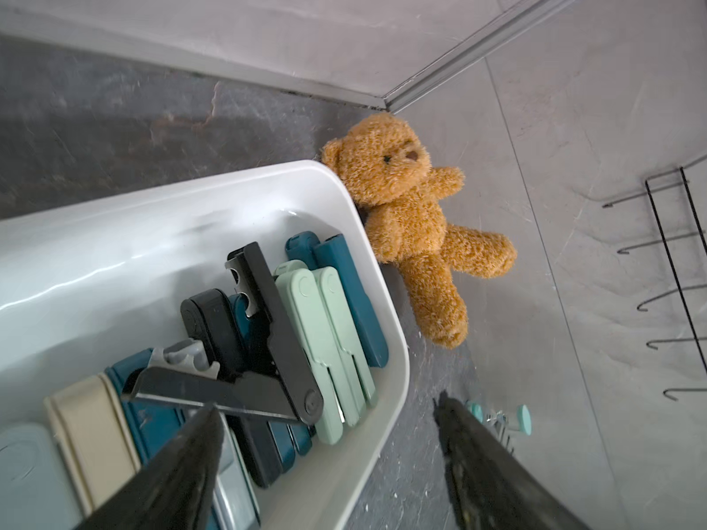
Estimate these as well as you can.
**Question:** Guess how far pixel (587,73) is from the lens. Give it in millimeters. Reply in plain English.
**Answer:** The z-distance from the camera to pixel (587,73) is 493 millimeters.

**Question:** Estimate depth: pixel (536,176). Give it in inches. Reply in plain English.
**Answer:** Looking through the camera, pixel (536,176) is about 22.4 inches away.

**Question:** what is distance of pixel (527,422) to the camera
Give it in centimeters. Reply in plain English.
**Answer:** The camera is separated from pixel (527,422) by 54.8 centimeters.

